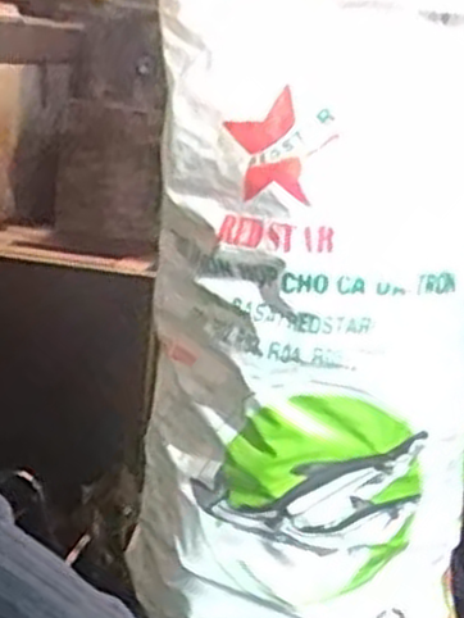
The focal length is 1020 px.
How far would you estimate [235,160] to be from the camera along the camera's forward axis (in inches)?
38.56

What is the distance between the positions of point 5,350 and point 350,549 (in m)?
0.84

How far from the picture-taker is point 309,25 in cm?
92.8

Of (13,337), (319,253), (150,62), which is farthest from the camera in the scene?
(150,62)

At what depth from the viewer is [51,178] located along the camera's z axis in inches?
77.48

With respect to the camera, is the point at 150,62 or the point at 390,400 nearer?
the point at 390,400

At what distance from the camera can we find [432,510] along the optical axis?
42.09 inches

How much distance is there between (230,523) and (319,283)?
0.27m

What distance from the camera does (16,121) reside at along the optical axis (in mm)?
1869

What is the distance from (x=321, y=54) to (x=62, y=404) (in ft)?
2.95

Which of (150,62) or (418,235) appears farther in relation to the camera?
(150,62)

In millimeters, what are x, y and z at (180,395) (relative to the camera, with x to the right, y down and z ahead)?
(-57, 95, 1114)

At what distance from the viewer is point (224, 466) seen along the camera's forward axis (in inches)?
41.00

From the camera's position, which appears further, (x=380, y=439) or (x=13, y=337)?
(x=13, y=337)

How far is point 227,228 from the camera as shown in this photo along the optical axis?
99.6 cm

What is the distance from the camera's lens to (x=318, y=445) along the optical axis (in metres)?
1.00

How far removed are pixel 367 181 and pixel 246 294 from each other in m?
0.16

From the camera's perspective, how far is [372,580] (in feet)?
3.46

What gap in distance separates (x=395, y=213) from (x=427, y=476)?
27.7 cm

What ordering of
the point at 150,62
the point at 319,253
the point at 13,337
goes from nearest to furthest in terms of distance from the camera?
the point at 319,253
the point at 13,337
the point at 150,62

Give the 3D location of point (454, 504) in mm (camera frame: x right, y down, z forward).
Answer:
(243, 213, 1095)

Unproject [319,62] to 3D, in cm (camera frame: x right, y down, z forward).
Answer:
(7.8, -21.7, 93.6)

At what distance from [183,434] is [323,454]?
17.6 centimetres
